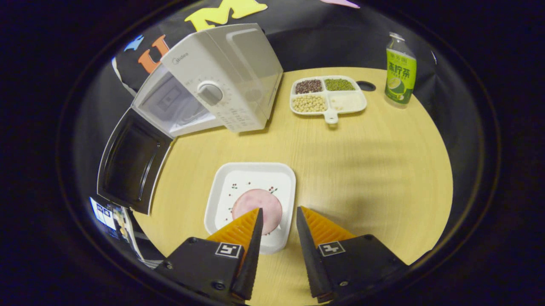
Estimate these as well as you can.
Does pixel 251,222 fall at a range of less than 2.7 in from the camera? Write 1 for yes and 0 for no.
0
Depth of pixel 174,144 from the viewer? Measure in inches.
~16.0 in
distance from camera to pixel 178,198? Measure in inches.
~10.4 in
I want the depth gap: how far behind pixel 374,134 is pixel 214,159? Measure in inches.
~4.1 in
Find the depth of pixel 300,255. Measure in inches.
~5.2 in
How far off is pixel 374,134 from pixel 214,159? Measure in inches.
~12.3 in
